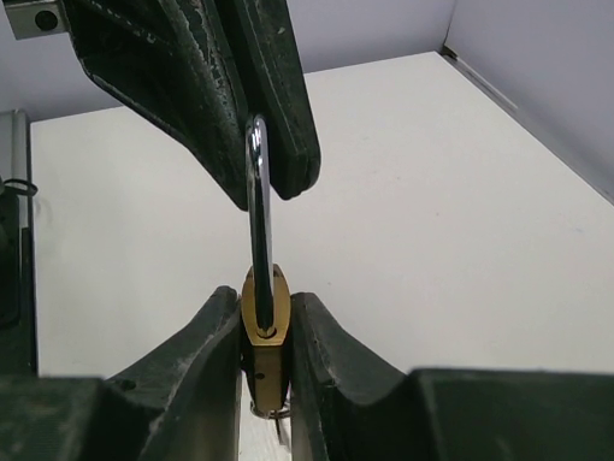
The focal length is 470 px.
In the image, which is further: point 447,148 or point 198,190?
point 447,148

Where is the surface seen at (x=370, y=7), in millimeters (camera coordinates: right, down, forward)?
(105, -374, 806)

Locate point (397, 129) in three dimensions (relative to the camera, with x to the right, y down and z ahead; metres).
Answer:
(0.134, -0.150, 0.712)

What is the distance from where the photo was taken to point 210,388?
0.230 feet

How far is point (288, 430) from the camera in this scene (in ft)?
1.339

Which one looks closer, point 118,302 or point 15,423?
point 15,423

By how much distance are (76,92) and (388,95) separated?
0.490 m

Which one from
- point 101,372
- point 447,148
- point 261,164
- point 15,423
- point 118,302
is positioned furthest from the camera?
point 447,148

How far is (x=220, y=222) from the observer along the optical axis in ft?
1.861

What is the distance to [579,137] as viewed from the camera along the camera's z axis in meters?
0.692

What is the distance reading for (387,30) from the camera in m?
0.851

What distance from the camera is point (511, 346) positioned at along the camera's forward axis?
0.479 meters

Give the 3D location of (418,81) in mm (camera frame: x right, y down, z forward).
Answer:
(186, -250, 808)

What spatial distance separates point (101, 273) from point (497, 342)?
1.385 ft

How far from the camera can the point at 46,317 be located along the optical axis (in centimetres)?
46.6

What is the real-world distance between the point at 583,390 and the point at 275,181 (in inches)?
3.16

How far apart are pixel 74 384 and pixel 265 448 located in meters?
0.405

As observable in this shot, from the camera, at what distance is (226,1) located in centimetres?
9.8

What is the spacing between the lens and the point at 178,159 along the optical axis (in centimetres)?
64.1

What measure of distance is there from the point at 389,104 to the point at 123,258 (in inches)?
18.51

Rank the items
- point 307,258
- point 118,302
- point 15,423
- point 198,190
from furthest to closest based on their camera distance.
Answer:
point 198,190, point 307,258, point 118,302, point 15,423

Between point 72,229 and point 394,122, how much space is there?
47.5cm

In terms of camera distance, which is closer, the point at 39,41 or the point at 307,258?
the point at 307,258
